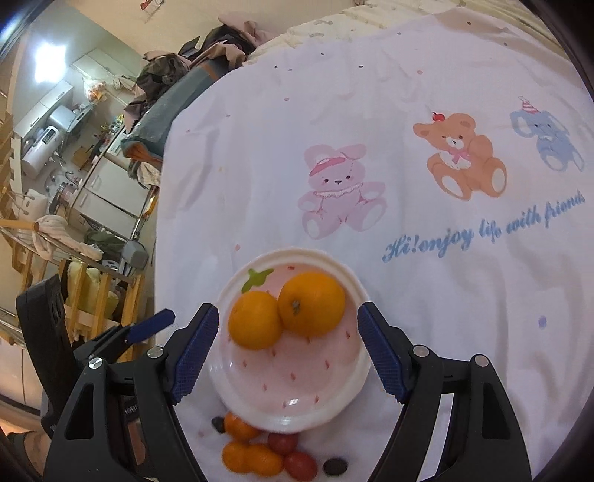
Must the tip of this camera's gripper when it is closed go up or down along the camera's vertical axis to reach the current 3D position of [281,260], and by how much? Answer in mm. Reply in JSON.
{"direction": "up", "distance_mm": 22}

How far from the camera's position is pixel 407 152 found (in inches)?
8.99

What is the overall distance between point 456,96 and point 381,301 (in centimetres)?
31.1

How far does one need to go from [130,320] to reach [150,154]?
3.953 feet

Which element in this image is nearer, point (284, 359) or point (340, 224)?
point (284, 359)

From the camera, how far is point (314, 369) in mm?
204

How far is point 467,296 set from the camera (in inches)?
5.79

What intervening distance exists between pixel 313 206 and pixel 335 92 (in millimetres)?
246

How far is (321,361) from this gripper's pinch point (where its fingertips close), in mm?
112

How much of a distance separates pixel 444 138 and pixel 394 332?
0.251 meters

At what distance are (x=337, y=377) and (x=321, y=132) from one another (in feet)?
1.091

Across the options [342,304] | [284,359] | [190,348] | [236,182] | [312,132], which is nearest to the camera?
[190,348]

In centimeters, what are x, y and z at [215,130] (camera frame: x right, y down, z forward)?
(-16.6, -26.4, 45.4)

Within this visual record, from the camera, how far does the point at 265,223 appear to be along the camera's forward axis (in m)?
0.308

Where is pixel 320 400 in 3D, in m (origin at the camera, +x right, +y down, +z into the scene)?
(0.030, 0.142, 0.176)

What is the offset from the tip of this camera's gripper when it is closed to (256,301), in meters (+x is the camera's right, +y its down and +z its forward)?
(-0.031, 0.016, 0.087)

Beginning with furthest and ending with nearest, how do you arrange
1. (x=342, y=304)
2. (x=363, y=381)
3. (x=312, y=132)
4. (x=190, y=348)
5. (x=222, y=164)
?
(x=222, y=164)
(x=312, y=132)
(x=342, y=304)
(x=363, y=381)
(x=190, y=348)

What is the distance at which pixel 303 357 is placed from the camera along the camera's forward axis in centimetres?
21.6

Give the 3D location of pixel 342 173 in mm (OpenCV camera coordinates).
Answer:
(70, -94, 276)

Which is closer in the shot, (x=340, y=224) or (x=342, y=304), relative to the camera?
(x=342, y=304)

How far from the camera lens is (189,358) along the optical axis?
77mm

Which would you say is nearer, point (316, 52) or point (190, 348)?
point (190, 348)

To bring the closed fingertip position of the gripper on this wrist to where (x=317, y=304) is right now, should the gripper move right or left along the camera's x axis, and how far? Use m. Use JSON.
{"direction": "right", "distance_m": 0.024}

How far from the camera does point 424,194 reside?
201mm

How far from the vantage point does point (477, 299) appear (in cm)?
14.1

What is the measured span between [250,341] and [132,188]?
266.1cm

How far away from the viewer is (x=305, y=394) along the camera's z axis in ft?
0.633
